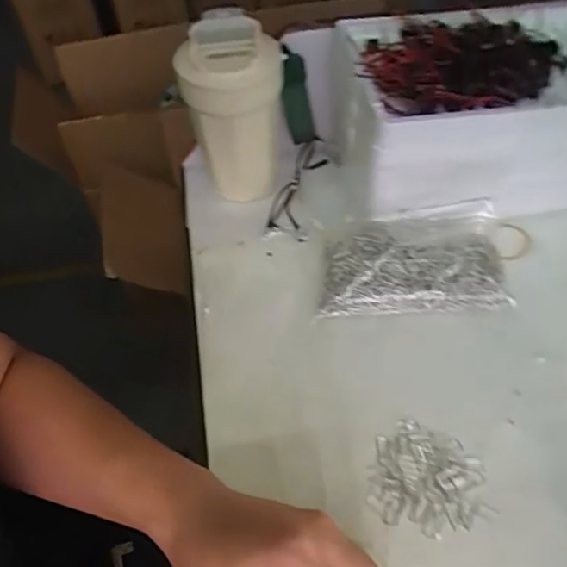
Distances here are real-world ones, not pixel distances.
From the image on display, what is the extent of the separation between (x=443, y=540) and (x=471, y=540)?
0.059ft

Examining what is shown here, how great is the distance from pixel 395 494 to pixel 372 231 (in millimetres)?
212

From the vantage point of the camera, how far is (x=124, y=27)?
1.805m

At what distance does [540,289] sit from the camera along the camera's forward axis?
428 millimetres

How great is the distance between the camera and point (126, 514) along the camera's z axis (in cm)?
30.3

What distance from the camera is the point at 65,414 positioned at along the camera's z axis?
1.166 feet

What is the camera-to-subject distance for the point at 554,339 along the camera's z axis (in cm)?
39.6

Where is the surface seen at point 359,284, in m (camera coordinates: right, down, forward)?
(0.062, 0.001, 0.418)

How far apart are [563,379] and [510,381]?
0.130 ft

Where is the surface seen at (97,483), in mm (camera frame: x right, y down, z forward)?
(-114, 123, 315)

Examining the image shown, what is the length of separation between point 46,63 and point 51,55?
0.019 m

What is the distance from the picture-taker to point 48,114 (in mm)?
946

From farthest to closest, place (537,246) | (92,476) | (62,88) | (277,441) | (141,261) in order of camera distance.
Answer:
(62,88)
(141,261)
(537,246)
(277,441)
(92,476)

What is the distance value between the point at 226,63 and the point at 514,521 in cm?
38.6

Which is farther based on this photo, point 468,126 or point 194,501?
point 468,126

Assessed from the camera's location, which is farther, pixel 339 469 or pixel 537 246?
pixel 537 246

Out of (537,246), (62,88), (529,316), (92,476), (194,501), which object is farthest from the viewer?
(62,88)

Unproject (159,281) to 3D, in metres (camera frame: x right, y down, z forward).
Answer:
(-0.170, -0.003, 0.704)

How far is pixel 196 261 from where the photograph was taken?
0.467m

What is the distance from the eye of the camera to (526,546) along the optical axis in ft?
1.034

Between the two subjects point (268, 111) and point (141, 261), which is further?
point (141, 261)

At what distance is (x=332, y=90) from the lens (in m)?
0.491

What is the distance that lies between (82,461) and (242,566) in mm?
135
